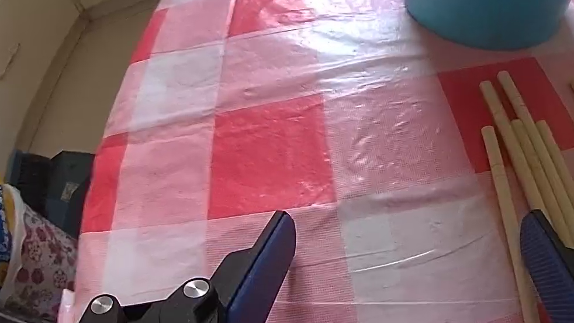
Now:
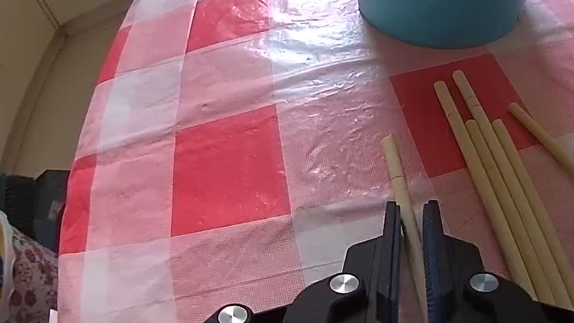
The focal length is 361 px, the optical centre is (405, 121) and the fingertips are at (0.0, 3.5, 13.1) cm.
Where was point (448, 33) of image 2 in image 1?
[493, 34]
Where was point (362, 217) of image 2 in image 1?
[409, 209]
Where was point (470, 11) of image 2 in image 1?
[517, 14]
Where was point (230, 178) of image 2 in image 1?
[272, 163]
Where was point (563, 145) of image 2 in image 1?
out of view
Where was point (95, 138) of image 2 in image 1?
[127, 117]
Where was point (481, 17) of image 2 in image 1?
[527, 21]
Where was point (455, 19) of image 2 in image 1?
[503, 21]
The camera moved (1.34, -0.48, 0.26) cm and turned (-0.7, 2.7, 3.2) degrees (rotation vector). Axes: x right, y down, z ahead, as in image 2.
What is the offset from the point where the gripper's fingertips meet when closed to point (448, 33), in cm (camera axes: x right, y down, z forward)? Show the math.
Match in image 1: (493, 34)
Lens distortion: too large to triangulate
Estimated depth ≈ 17.7 cm
Right of the camera = (x − centre x) × depth ÷ focal length = (448 − 405) × 17.7 ÷ 361 = 2.1 cm
Down from the camera = (y − centre y) × depth ÷ focal length = (33 − 121) × 17.7 ÷ 361 = -4.3 cm
From the fingertips = (right, down, depth) − fingertips = (2.1, -4.3, 17.7) − (0.0, 3.5, 13.1) = (2.1, -7.8, 4.6) cm
Is that point where the fingertips would close? no
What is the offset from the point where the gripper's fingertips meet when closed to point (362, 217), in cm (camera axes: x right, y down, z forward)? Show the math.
Match in image 1: (409, 209)
Lens distortion: small
Corrected for the turn = (409, 209) rotated by (0.7, -2.7, -3.2) degrees = (397, 204)
Parallax in x = 397 − 362 = 35 px
Pixels from centre = 397 − 405 = -8 px
Depth = (focal length × move right − pixels from centre × move ahead) ÷ parallax = (361 × 1.34 − (-8) × 0.26) ÷ 35 = (483.74 − (-2.08)) ÷ 35 = 485.82 ÷ 35 = 13.9 cm
Right of the camera = (x − centre x) × depth ÷ focal length = (362 − 405) × 13.9 ÷ 361 = -1.7 cm
Down from the camera = (y − centre y) × depth ÷ focal length = (217 − 121) × 13.9 ÷ 361 = 3.7 cm
From the fingertips = (right, down, depth) − fingertips = (-1.7, 3.7, 13.9) − (0.0, 3.5, 13.1) = (-1.7, 0.2, 0.8) cm
Is that point where the fingertips would close? maybe
